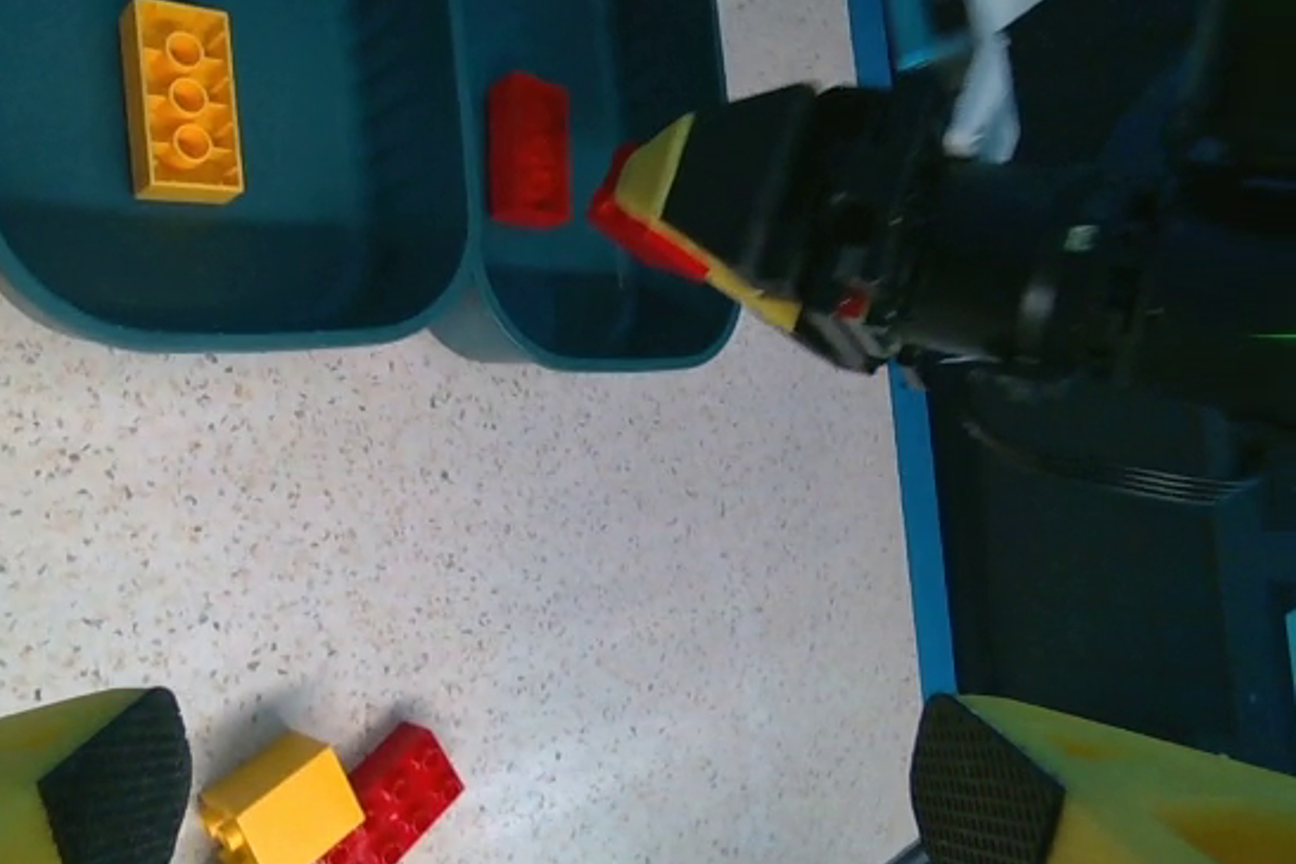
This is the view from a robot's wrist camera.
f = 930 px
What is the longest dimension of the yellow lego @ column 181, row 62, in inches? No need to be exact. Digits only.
3
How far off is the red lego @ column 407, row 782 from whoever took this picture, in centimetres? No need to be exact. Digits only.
35
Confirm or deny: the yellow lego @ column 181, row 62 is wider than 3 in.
Nope.
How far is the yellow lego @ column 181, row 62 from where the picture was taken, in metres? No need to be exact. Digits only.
0.32
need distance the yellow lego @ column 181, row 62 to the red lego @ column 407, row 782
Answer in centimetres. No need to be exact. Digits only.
27
